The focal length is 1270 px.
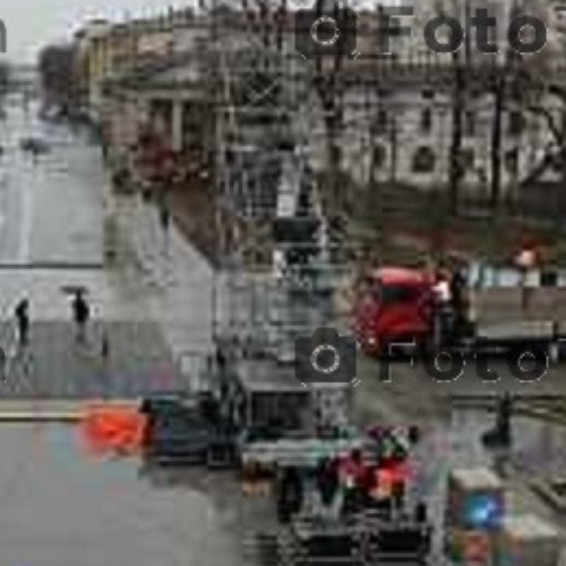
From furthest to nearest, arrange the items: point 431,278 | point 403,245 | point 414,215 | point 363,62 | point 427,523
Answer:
point 363,62, point 414,215, point 403,245, point 431,278, point 427,523

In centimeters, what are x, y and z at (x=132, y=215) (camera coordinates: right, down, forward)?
(-724, -326, 6083)

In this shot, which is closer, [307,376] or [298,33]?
[307,376]

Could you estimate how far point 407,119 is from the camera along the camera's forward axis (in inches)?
2974

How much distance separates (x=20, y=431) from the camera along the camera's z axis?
76.1ft

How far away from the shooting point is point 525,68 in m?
57.2

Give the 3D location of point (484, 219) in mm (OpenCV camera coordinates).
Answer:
(9063, -2860, 58307)

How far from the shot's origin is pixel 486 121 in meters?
73.6

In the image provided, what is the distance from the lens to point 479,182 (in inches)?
2893

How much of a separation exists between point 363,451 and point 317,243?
176 inches

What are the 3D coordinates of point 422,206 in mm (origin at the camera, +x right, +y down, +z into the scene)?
(6842, -3751, 63121)

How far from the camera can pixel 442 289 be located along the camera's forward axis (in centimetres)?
3030

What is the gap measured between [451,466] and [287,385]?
3503 mm

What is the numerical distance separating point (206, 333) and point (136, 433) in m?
9.80

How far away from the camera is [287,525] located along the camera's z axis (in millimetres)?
18339

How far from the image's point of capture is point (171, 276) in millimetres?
42012

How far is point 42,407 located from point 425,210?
38.4 metres

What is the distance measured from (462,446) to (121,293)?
1757 cm

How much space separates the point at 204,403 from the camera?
2252 centimetres

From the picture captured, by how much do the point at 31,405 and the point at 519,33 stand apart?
36926 millimetres

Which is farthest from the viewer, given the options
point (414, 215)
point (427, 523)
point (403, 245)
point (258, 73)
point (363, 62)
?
point (363, 62)

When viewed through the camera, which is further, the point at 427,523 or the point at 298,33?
the point at 298,33
